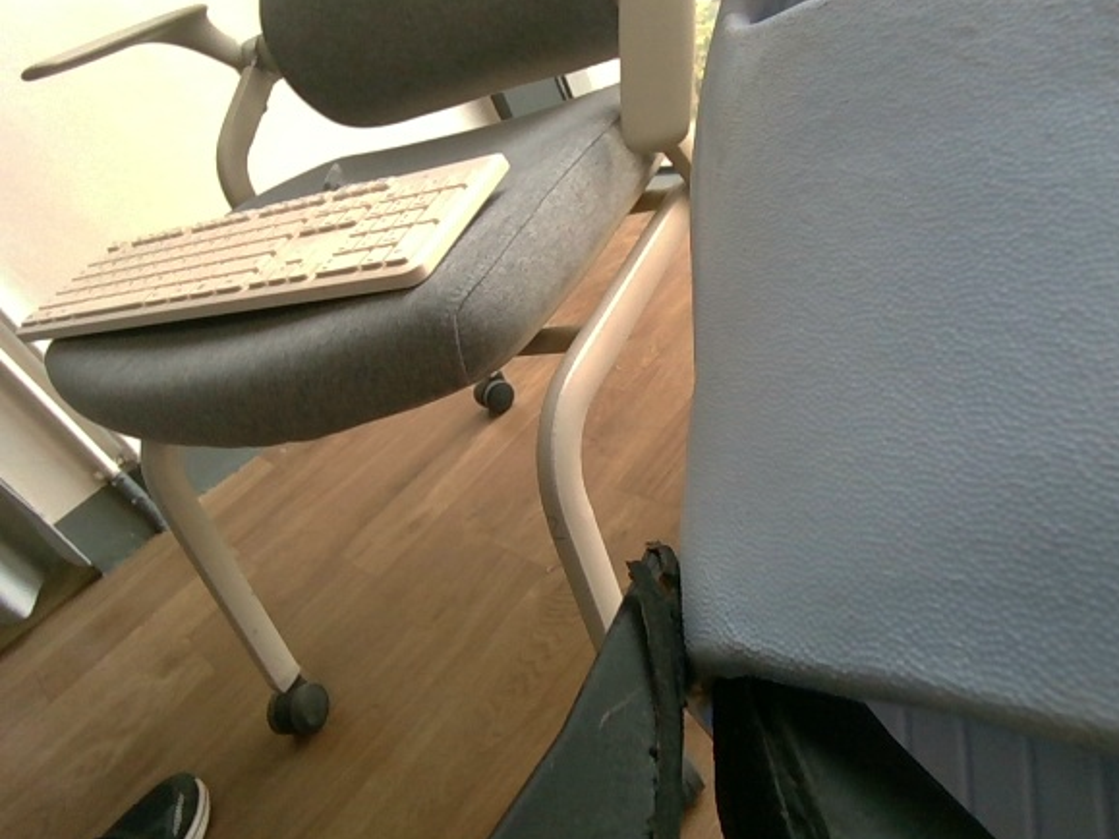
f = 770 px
Which border of the image, left or right, is farther from the black shoe? right
To drag the black shoe toward the middle of the image, which side of it do you hold, left or right? right
